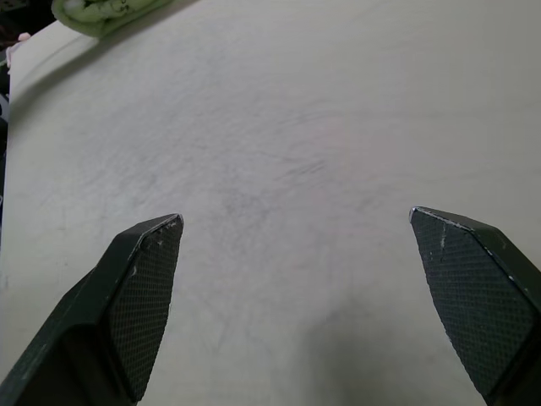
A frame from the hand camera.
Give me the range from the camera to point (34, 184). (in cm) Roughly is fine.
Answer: About 27 centimetres
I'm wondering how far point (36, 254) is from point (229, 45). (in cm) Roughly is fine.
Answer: About 22 centimetres
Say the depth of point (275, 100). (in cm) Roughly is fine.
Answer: About 21 centimetres
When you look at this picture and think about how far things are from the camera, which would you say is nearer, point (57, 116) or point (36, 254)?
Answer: Point (36, 254)
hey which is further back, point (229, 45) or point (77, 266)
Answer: Point (229, 45)
